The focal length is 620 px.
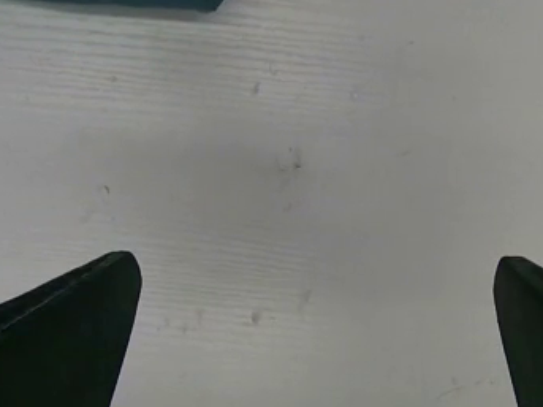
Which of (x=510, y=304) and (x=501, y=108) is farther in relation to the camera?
(x=501, y=108)

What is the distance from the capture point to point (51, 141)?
31.0 centimetres

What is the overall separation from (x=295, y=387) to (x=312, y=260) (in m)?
0.07

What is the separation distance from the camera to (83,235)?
0.32 meters

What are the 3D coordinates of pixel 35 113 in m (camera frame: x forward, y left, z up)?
(0.307, 0.112, 0.043)

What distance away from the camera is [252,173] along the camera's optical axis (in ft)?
1.06

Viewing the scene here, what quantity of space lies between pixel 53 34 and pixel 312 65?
12.4 centimetres

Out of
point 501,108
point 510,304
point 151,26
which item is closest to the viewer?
point 510,304

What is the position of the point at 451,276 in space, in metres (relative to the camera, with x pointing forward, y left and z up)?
(0.346, -0.103, -0.042)

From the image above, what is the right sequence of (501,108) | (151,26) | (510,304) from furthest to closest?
(501,108) → (151,26) → (510,304)

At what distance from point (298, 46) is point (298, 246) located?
0.10m

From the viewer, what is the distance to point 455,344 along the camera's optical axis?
35.5cm

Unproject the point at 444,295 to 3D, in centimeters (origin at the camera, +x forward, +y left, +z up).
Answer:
(34.8, -9.9, -5.3)

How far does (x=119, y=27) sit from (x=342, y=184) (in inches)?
5.33

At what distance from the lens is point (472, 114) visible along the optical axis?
1.075 ft

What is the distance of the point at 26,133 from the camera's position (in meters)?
0.31

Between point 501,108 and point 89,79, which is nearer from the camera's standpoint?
point 89,79

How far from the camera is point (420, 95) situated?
32.3 centimetres

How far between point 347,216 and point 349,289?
0.136ft

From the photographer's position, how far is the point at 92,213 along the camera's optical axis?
31.9 cm

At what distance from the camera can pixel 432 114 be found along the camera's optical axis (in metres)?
0.33

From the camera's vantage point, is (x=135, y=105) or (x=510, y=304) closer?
(x=510, y=304)

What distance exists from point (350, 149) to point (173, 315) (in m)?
0.13
